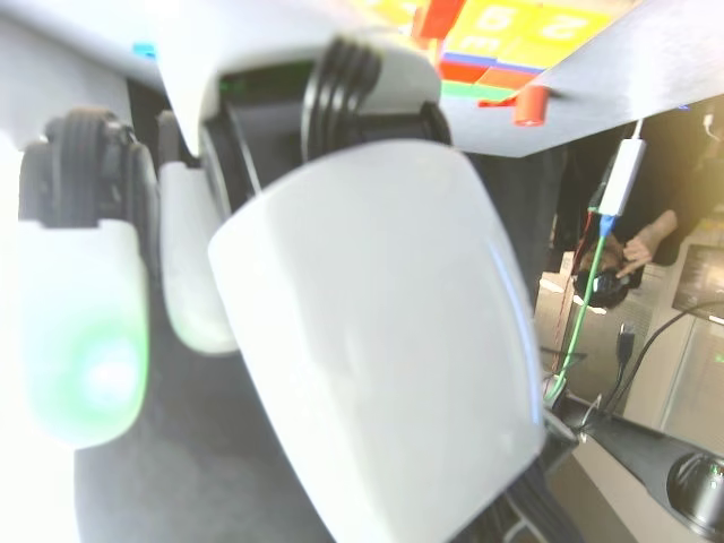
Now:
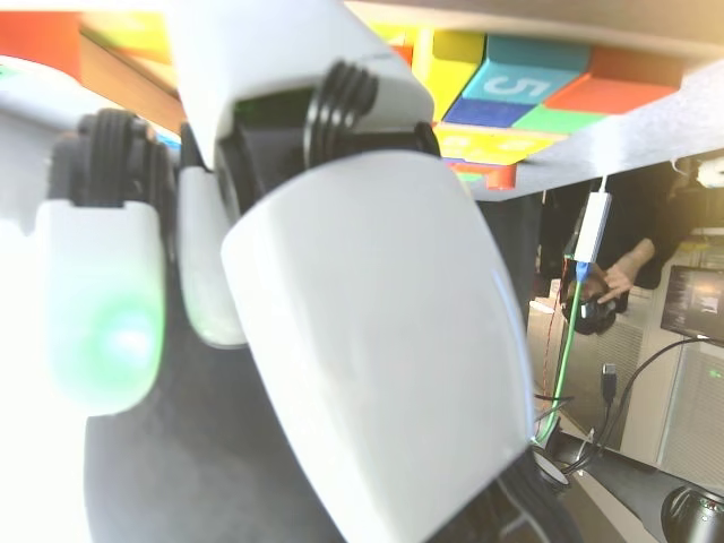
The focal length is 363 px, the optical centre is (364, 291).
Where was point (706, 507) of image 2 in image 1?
[716, 473]
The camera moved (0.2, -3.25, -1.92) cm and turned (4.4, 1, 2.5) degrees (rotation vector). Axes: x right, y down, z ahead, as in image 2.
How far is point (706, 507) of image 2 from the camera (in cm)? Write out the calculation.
In image 1: (716, 473)
Lens distortion: too large to triangulate
Depth ≈ 37.3 cm
